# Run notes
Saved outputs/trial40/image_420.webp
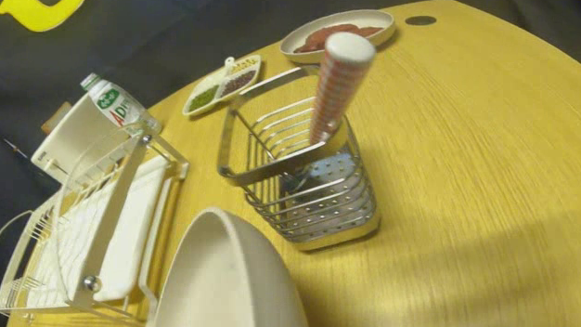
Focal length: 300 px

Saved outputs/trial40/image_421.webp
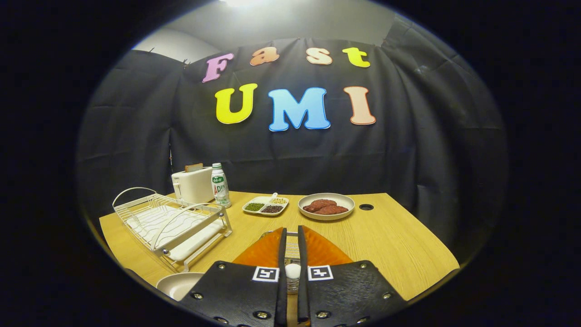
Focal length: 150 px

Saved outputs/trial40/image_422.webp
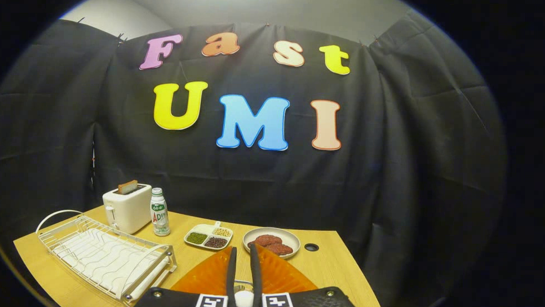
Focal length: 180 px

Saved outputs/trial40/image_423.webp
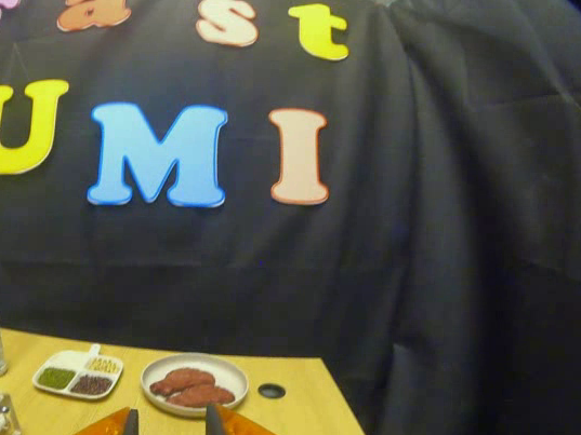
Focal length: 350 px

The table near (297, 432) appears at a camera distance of 0.478 m.
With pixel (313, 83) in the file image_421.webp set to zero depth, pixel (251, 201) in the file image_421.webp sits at -0.188 m.
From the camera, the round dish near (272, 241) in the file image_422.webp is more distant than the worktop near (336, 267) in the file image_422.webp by 0.130 m.
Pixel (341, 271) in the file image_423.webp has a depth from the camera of 1.000 m.
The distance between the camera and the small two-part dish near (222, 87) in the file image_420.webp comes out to 0.532 m.
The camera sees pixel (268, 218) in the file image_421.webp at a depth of 0.459 m.
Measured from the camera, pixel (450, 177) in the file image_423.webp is 0.908 m away.
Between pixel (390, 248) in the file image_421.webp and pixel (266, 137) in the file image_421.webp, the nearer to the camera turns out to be pixel (390, 248) in the file image_421.webp.
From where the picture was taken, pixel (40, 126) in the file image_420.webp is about 0.803 m away.
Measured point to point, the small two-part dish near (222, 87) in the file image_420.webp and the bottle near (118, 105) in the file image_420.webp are 0.191 m apart.
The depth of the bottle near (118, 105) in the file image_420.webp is 0.482 m.
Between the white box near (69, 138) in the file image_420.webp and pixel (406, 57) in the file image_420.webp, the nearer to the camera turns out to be pixel (406, 57) in the file image_420.webp.
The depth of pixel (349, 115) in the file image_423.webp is 1.000 m.
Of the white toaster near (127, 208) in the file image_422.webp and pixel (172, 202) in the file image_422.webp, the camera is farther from pixel (172, 202) in the file image_422.webp.
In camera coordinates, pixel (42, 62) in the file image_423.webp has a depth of 0.720 m.
